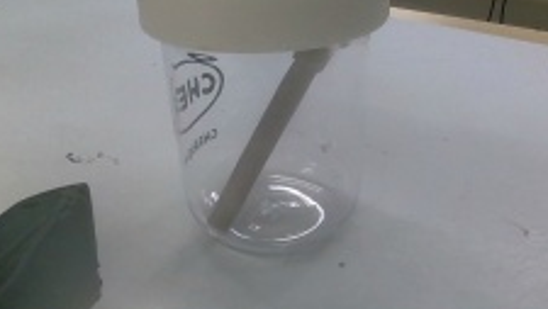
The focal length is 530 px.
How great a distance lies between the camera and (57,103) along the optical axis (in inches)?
13.31

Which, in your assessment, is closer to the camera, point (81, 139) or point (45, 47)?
point (81, 139)

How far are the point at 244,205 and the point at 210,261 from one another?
0.103 feet

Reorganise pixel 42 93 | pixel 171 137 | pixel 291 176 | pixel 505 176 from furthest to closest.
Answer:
pixel 42 93 → pixel 171 137 → pixel 505 176 → pixel 291 176

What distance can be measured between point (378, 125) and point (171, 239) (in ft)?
0.461

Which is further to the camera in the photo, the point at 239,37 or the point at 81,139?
the point at 81,139

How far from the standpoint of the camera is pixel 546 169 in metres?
0.257

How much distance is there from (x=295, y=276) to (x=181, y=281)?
0.140ft

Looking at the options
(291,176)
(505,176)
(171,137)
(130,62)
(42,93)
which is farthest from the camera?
(130,62)

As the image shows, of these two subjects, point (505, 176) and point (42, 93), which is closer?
point (505, 176)

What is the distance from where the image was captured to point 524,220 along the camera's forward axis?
8.74 inches

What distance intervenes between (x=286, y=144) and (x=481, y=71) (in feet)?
0.809

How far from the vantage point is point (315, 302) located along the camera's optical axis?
0.186 m

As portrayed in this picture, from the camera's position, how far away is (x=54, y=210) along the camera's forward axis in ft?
0.249

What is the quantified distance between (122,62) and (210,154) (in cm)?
25.1

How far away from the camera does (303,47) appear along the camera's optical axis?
0.489 ft

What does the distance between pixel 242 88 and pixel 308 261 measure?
7.9 centimetres

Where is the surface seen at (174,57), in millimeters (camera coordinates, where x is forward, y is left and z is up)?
(163, 30, 30)

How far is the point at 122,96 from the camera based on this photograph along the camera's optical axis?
346mm

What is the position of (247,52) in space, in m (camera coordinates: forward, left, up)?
(0.147, 0.007, 0.028)

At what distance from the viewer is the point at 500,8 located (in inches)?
57.69

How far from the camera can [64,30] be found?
473mm

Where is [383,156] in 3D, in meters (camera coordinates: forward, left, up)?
(0.270, -0.056, -0.001)
